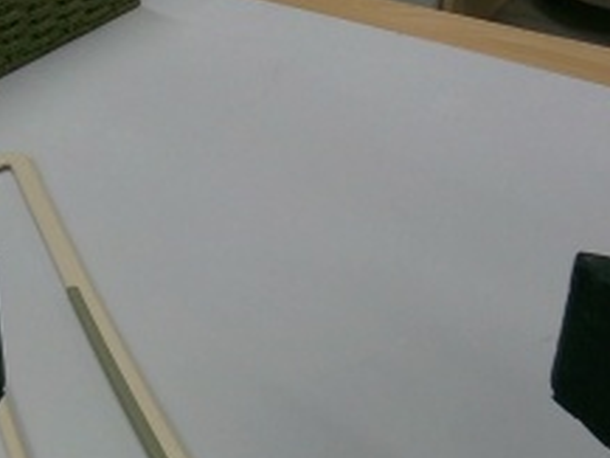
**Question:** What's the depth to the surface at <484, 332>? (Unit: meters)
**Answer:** around 0.277 meters

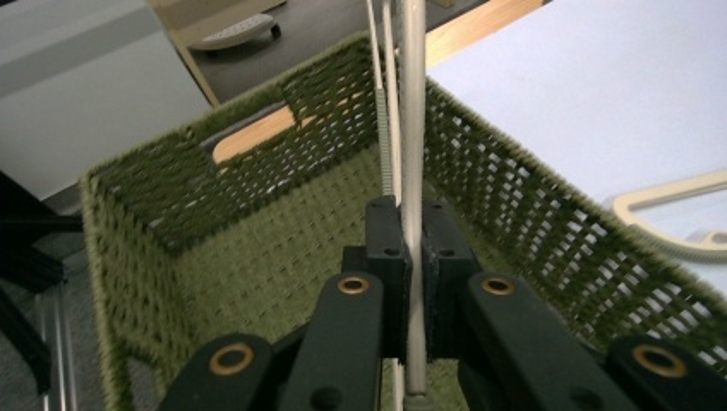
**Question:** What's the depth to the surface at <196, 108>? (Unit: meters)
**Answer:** around 1.375 meters

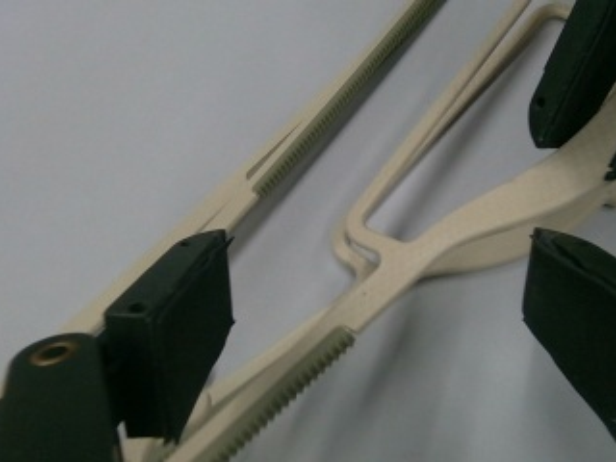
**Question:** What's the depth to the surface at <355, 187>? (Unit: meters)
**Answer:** around 0.169 meters

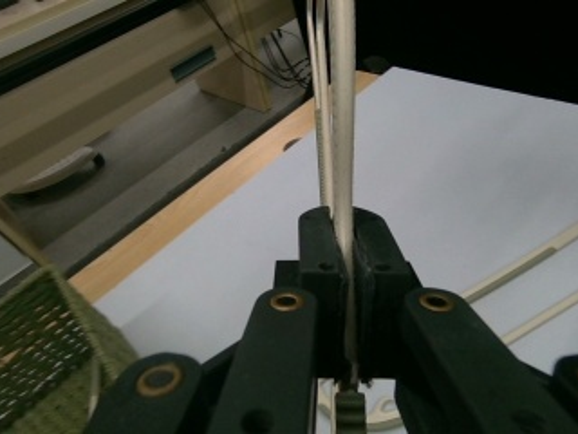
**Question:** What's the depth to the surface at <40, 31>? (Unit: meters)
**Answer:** around 1.148 meters

